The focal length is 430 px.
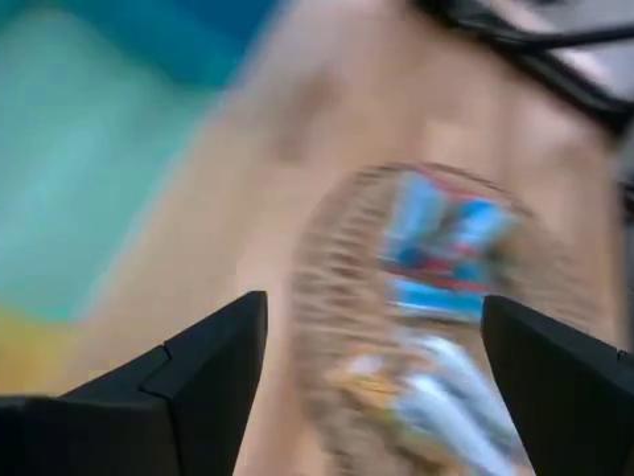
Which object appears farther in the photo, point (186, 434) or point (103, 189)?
point (103, 189)

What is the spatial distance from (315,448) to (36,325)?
21.3 centimetres

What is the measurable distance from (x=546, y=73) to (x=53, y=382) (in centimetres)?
75.9

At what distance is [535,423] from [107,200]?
34.2 centimetres

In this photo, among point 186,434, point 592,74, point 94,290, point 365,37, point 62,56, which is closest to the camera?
point 186,434

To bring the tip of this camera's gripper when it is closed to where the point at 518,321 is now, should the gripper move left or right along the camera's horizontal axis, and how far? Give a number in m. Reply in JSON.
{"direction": "right", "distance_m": 0.025}

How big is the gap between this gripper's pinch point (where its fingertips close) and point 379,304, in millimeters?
285

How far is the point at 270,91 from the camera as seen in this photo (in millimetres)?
451

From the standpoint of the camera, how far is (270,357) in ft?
1.107

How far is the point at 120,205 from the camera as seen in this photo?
34.7 centimetres

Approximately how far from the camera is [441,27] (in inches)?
24.80

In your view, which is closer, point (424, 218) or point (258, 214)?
point (258, 214)

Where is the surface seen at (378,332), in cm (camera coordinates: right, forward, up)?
(5.5, 37.8, -8.4)

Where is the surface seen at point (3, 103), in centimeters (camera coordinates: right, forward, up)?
(-24.3, 34.7, 10.4)

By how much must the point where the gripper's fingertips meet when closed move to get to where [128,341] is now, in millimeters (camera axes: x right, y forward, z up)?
(-148, 196, -52)

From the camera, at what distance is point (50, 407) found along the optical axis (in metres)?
0.038

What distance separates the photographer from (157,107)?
39.5 cm

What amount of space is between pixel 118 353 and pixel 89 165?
153 mm

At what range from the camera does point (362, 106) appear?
496 millimetres

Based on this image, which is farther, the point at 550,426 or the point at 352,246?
the point at 352,246

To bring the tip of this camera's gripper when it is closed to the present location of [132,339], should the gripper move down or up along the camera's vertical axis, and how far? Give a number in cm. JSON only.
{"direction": "down", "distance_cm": 5.1}

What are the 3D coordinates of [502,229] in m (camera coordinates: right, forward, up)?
(0.206, 0.461, 0.010)

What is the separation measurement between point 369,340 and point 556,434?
0.990 feet

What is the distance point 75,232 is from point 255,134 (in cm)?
18.0

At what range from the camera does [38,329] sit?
0.294 m

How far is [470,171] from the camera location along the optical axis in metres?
0.519

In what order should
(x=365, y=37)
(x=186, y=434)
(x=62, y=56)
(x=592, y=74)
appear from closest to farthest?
(x=186, y=434) < (x=62, y=56) < (x=365, y=37) < (x=592, y=74)
